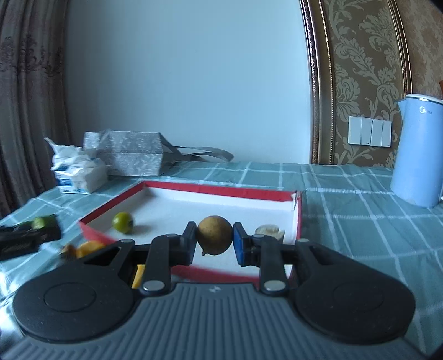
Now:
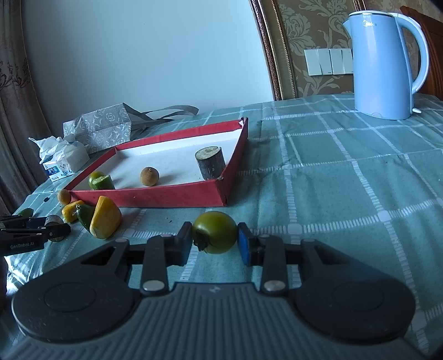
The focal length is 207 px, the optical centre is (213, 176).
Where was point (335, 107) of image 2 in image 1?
[373, 185]
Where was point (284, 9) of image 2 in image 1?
[338, 69]
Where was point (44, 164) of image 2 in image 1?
[57, 172]
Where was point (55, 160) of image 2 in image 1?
[70, 172]
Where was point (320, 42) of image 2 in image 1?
[365, 110]
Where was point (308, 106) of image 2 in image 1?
[347, 179]
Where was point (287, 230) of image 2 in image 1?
hidden
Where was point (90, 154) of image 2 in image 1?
[110, 175]
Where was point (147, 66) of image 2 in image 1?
[186, 94]
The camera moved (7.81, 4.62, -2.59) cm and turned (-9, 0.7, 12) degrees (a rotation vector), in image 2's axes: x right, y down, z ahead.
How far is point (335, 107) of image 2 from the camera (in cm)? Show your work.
Match in image 1: (373, 185)
Lens distortion: too large to triangulate
Depth by eye ~ 39.8 cm
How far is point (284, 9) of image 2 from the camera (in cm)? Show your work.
Match in image 1: (338, 69)
Lens distortion: too large to triangulate
Depth by eye ~ 45.5 cm
